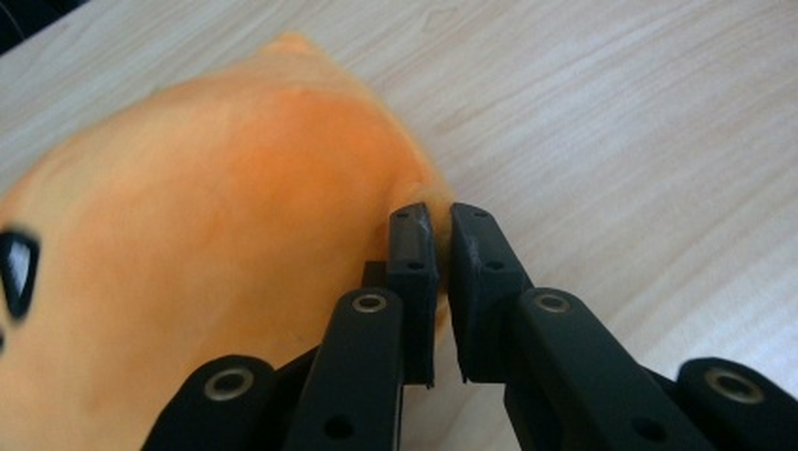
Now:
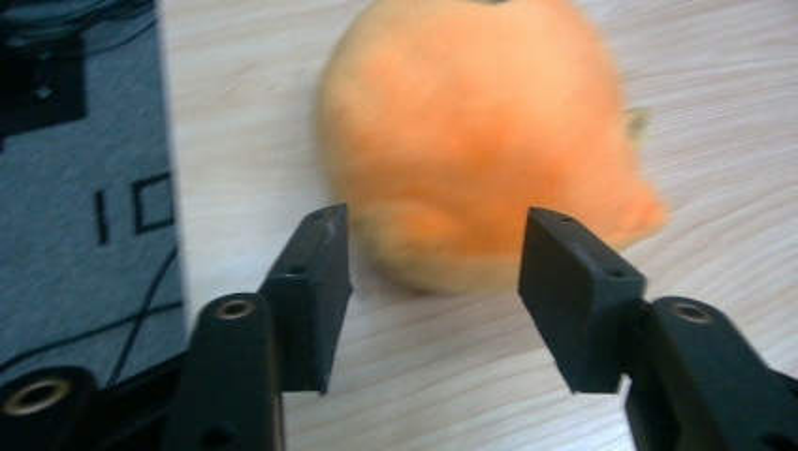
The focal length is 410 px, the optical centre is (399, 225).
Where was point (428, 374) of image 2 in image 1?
out of view
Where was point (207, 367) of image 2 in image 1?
on the gripper
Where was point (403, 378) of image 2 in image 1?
out of view
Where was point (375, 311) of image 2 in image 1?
out of view
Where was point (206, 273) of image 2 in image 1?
out of view
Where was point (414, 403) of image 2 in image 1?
out of view
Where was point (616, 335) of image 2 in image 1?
on the gripper
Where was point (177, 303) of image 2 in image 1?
hidden
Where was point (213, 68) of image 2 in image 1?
out of view
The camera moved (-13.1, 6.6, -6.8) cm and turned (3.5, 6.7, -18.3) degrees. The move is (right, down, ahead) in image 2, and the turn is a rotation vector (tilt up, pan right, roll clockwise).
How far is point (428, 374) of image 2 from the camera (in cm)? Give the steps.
In image 1: out of view, so can't triangulate
Depth ≈ 18.1 cm
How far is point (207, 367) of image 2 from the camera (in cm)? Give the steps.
In image 1: it moves with the camera, so can't triangulate
Depth ≈ 5.8 cm
